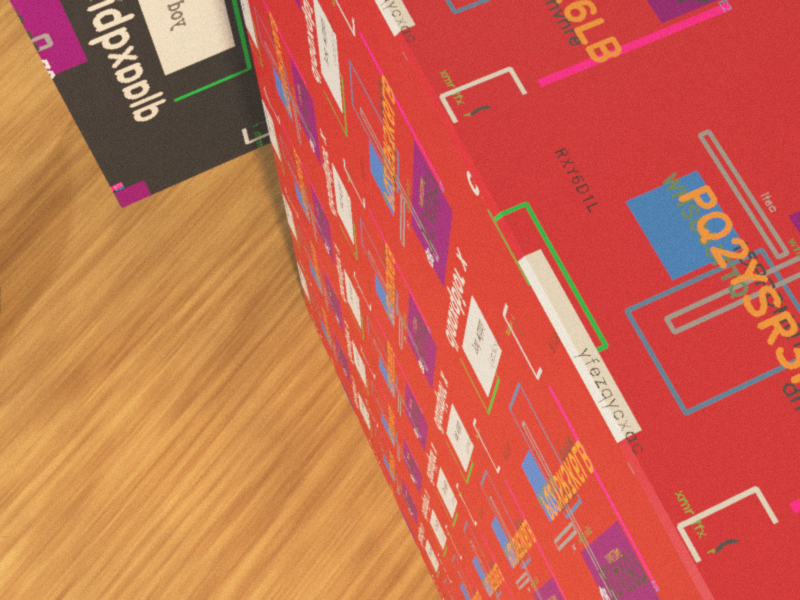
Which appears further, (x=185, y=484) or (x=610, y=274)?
(x=185, y=484)

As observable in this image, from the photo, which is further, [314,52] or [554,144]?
[314,52]

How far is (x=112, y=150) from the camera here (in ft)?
1.39

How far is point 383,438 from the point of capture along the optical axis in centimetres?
36.3

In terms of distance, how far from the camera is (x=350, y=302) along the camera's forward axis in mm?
293

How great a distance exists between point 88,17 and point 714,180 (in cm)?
27.6

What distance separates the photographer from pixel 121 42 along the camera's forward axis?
0.37 metres

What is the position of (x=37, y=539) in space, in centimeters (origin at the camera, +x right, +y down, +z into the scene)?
(-13.9, 9.2, 41.5)

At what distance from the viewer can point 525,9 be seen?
134 mm

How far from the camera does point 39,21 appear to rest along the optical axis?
343 millimetres

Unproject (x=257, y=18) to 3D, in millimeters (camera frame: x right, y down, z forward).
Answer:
(-32, -62, 239)

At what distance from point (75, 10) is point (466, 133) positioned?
0.26m

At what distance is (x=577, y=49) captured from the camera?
0.13 metres

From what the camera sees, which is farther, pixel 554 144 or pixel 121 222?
pixel 121 222

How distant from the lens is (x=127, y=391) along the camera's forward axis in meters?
0.44

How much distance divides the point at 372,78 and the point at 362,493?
0.29 metres

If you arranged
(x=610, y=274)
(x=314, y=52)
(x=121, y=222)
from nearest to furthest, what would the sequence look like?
1. (x=610, y=274)
2. (x=314, y=52)
3. (x=121, y=222)

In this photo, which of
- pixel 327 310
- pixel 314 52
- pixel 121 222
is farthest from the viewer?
pixel 121 222

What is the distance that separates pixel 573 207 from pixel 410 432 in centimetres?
16.8

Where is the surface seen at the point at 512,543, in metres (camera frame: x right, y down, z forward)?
(0.021, 0.046, 0.205)

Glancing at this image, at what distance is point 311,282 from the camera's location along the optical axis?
0.38m

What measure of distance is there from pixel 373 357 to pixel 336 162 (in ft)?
0.29

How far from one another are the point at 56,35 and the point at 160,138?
0.09m
